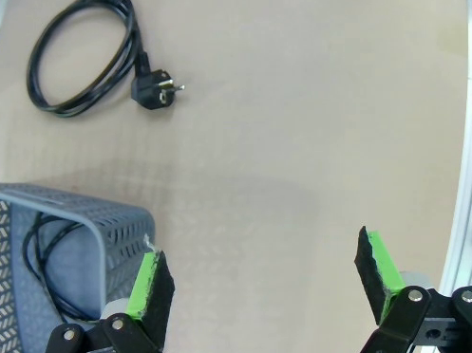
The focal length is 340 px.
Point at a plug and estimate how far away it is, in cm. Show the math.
Location: (152, 90)
Opposite edges: (141, 105), (167, 73)
Size in pixels = √((167 - 141)² + (105 - 73)²) = 41 px
True size ≈ 3.9 cm
Distance = focal length × true size / size in pixels = 340 × 3.9 / 41 = 32.3 cm
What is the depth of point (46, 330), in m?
0.340
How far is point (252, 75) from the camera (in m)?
0.333
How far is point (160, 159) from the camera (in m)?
0.337
